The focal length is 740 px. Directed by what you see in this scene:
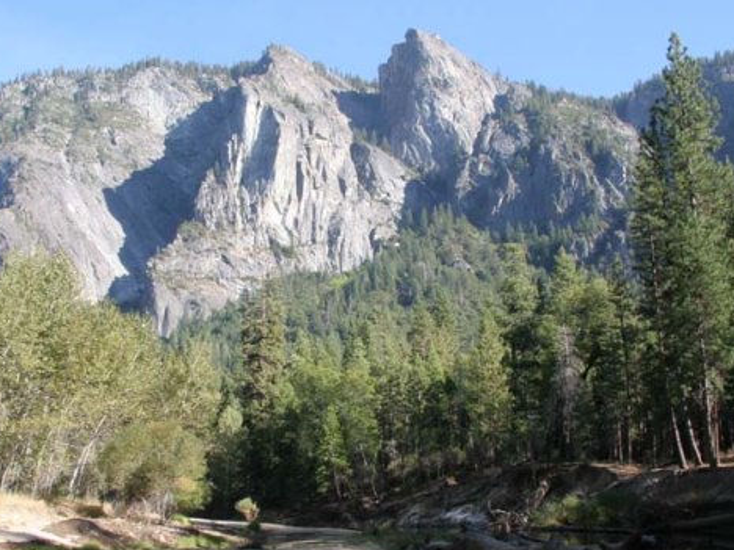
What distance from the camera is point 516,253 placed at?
7430 centimetres

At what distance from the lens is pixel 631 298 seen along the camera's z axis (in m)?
57.5

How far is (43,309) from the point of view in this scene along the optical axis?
1661 inches

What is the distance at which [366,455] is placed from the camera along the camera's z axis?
77.5 metres

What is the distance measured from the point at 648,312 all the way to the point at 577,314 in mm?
25703

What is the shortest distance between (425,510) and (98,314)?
3379 centimetres

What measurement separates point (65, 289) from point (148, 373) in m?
13.0

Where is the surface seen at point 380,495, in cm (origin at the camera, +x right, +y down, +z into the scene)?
(135, 2339, 7784)

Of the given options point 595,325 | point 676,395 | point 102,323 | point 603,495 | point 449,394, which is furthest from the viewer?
point 449,394

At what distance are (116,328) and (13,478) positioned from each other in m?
12.0

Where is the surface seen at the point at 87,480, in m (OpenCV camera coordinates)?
(-21.11, 15.51, 54.15)

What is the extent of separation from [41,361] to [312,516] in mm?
44911

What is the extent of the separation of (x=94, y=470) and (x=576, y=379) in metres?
36.4

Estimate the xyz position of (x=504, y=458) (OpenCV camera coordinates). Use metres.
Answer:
(13.72, 18.54, 75.27)

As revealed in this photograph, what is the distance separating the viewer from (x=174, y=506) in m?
56.1

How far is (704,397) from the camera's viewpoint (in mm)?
41173

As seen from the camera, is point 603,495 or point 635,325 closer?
point 603,495

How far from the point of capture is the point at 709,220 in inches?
1642

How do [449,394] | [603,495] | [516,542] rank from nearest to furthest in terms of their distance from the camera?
1. [516,542]
2. [603,495]
3. [449,394]

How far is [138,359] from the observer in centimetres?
5776

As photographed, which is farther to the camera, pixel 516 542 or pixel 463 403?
pixel 463 403

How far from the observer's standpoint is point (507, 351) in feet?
240

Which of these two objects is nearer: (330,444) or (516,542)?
(516,542)
